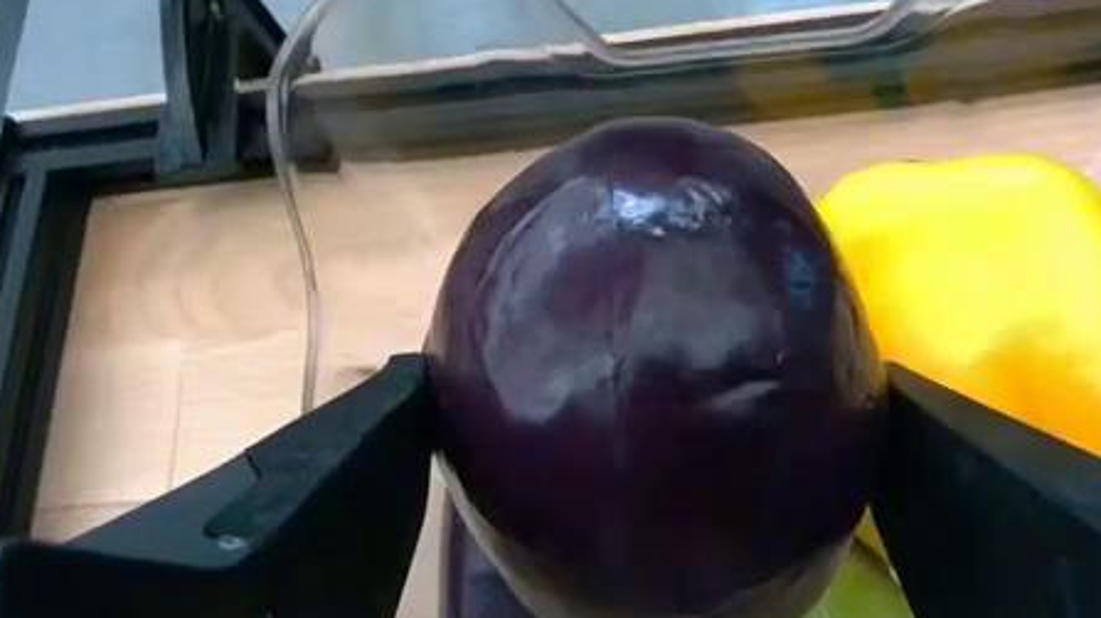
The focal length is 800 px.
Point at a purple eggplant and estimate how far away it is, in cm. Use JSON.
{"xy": [656, 368], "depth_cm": 8.4}
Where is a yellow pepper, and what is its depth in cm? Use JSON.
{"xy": [988, 247], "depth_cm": 14.6}
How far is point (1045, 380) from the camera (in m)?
0.134
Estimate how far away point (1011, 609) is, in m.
0.073
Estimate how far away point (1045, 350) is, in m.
0.136
